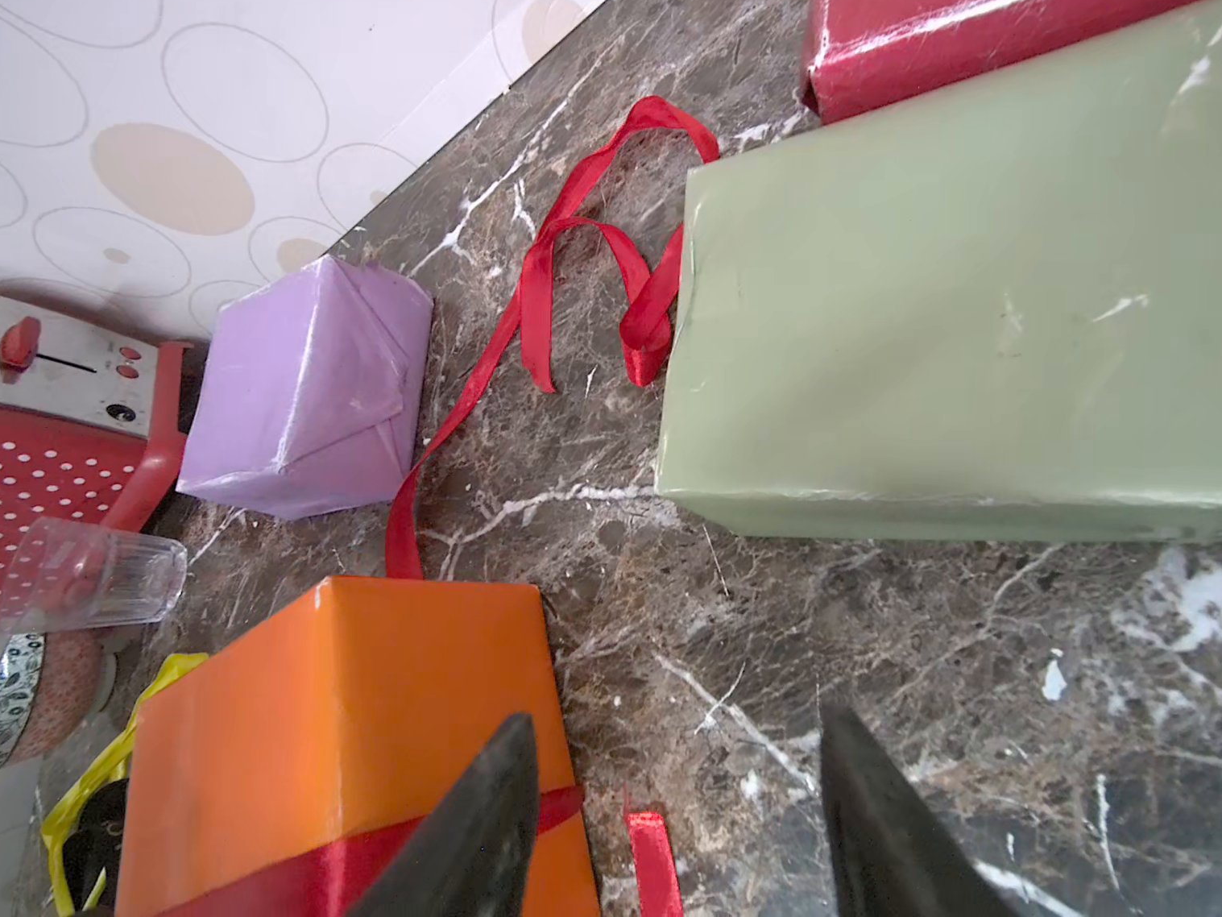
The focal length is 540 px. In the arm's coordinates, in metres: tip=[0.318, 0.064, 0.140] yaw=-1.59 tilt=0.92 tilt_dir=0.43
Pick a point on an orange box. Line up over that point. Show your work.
Orange box: at (318, 733)
Where the gripper would land: (851, 683)
Error right in the image ≈ -0.141 m
Error up in the image ≈ -0.013 m
Image right, in the arm's axes = (cos(yaw), sin(yaw)) = (cos(-1.59), sin(-1.59)) = (-0.019, -1.000)
Image up, in the arm's axes = (-sin(yaw), cos(yaw)) = (1.000, -0.019)
Move = error right · image right + error up · image up = -0.141 · (-0.019, -1.000) + (-0.013) · (1.000, -0.019) = (-0.010, 0.141) m
Target = tip + move = (0.318, 0.064) + (-0.010, 0.141) = (0.308, 0.205) m
Length of the move = √((-0.010)² + 0.141²) = 0.141 m
Lined up already (within 0.02 m)? 0.141 ≥ 0.02, so no
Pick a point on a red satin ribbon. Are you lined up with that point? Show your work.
Red satin ribbon: at (651, 290)
Where the gripper would land: (851, 683)
Error right in the image ≈ -0.084 m
Error up in the image ≈ 0.177 m
Image right, in the arm's axes = (cos(yaw), sin(yaw)) = (cos(-1.59), sin(-1.59)) = (-0.019, -1.000)
Image up, in the arm's axes = (-sin(yaw), cos(yaw)) = (1.000, -0.019)
Move = error right · image right + error up · image up = -0.084 · (-0.019, -1.000) + 0.177 · (1.000, -0.019) = (0.179, 0.081) m
Target = tip + move = (0.318, 0.064) + (0.179, 0.081) = (0.497, 0.145) m
Length of the move = √(0.179² + 0.081²) = 0.196 m
Lined up (within 0.02 m)? 0.196 ≥ 0.02, so no
